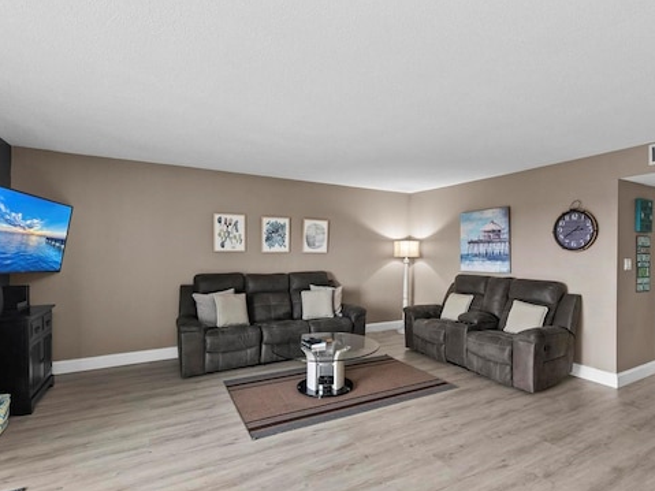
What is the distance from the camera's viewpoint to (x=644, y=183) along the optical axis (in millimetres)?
3751

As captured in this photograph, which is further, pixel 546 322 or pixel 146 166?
pixel 146 166

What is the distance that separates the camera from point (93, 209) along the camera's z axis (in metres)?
4.68

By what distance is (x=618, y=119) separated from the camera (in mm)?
2763

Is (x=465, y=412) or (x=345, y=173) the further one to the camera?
(x=345, y=173)

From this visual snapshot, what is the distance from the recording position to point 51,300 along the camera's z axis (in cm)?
449

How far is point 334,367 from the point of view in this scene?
3.60 meters

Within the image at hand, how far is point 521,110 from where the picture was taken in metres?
2.70

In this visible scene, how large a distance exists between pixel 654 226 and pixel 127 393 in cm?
583

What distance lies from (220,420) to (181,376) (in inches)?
50.1

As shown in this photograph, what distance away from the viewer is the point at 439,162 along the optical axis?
14.2 feet

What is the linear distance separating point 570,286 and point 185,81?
420cm

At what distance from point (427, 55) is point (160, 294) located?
13.9ft

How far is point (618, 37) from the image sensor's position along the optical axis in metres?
1.72

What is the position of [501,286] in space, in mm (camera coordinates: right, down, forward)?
(2213, 522, 4537)

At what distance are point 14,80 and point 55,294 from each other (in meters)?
2.62

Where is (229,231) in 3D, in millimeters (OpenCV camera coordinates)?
(-1294, -179, 5294)

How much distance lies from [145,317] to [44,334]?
1.16 m

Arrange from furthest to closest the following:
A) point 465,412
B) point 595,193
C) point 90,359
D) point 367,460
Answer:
point 90,359, point 595,193, point 465,412, point 367,460

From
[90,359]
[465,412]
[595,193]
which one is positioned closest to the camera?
[465,412]

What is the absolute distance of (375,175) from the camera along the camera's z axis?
206 inches

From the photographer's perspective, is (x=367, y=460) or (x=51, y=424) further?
(x=51, y=424)

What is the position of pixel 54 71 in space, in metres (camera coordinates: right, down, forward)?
(-1.63, -1.05, 2.51)
